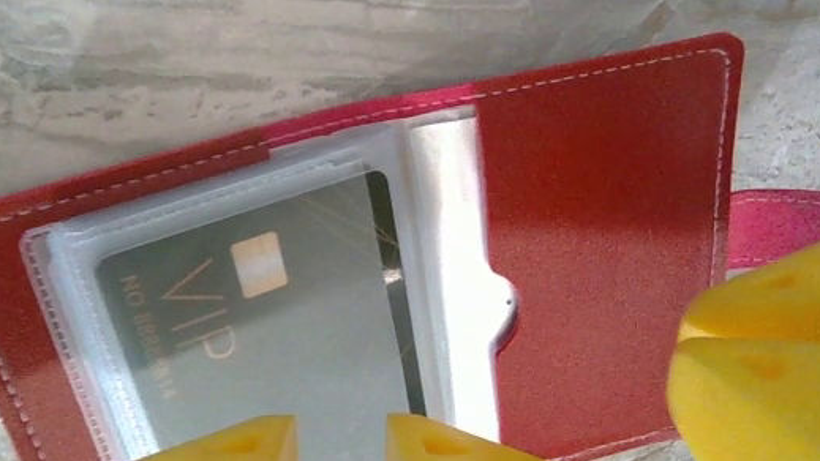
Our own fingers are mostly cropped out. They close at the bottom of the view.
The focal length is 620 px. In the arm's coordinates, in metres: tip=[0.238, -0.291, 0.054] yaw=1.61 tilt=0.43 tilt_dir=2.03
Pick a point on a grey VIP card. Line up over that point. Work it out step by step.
Grey VIP card: at (266, 310)
Where the gripper would land: (280, 359)
Error right in the image ≈ -0.003 m
Error up in the image ≈ 0.011 m
Image right, in the arm's axes = (cos(yaw), sin(yaw)) = (cos(1.61), sin(1.61)) = (-0.039, 0.999)
Image up, in the arm's axes = (-sin(yaw), cos(yaw)) = (-0.999, -0.039)
Move = error right * image right + error up * image up = -0.003 * (-0.039, 0.999) + 0.011 * (-0.999, -0.039) = (-0.011, -0.003) m
Target = tip + move = (0.238, -0.291) + (-0.011, -0.003) = (0.227, -0.294) m
Length of the move = sqrt((-0.011)^2 + (-0.003)^2) = 0.011 m
Lined up already (within 0.02 m)? 0.011 < 0.02, so yes
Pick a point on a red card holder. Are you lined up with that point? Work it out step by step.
Red card holder: at (605, 152)
Where the gripper would land: (280, 359)
Error right in the image ≈ 0.075 m
Error up in the image ≈ 0.035 m
Image right, in the arm's axes = (cos(yaw), sin(yaw)) = (cos(1.61), sin(1.61)) = (-0.039, 0.999)
Image up, in the arm's axes = (-sin(yaw), cos(yaw)) = (-0.999, -0.039)
Move = error right * image right + error up * image up = 0.075 * (-0.039, 0.999) + 0.035 * (-0.999, -0.039) = (-0.038, 0.074) m
Target = tip + move = (0.238, -0.291) + (-0.038, 0.074) = (0.200, -0.217) m
Length of the move = sqrt((-0.038)^2 + 0.074^2) = 0.083 m
Lined up (within 0.02 m)? 0.083 >= 0.02, so no
